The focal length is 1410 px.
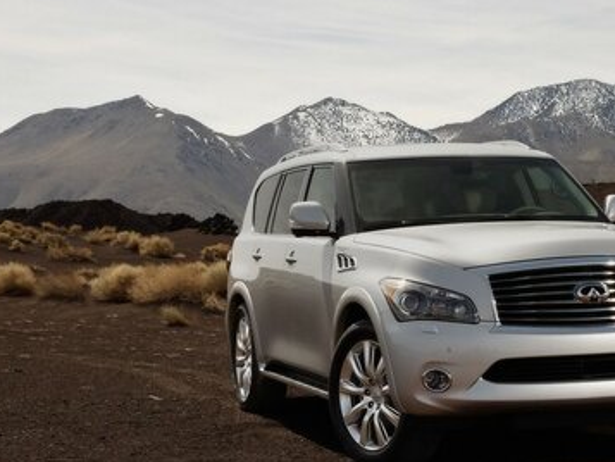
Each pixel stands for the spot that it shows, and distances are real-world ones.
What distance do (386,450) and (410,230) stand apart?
1.54m

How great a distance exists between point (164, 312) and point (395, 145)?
477 inches

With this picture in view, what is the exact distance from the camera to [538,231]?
8843 millimetres

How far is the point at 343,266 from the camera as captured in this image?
9411 millimetres

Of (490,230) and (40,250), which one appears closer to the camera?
(490,230)

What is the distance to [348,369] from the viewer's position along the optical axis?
913 centimetres

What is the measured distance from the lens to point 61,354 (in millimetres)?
17606

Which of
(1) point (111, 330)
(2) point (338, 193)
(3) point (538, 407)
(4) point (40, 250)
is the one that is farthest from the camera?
(4) point (40, 250)

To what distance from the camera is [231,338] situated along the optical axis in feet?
40.6

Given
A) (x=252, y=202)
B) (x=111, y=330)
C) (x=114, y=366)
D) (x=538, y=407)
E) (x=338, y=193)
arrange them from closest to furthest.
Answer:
(x=538, y=407), (x=338, y=193), (x=252, y=202), (x=114, y=366), (x=111, y=330)

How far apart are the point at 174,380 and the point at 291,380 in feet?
14.2

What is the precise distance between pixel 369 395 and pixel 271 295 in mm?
2254

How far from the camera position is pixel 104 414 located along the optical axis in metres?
12.1

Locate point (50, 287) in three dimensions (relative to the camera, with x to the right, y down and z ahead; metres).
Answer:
(-5.04, 1.10, 27.95)

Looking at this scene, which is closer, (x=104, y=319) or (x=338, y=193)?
(x=338, y=193)

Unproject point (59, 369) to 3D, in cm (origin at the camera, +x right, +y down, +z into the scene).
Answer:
(-274, 153, 1574)

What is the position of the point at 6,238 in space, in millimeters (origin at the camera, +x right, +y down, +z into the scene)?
(-11168, 288, 52826)

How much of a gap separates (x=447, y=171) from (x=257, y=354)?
2.33 metres

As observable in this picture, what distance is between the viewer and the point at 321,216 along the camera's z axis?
31.6 feet

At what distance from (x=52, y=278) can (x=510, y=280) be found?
21340mm

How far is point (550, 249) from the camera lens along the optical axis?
8459 mm

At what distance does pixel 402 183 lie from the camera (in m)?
10.1
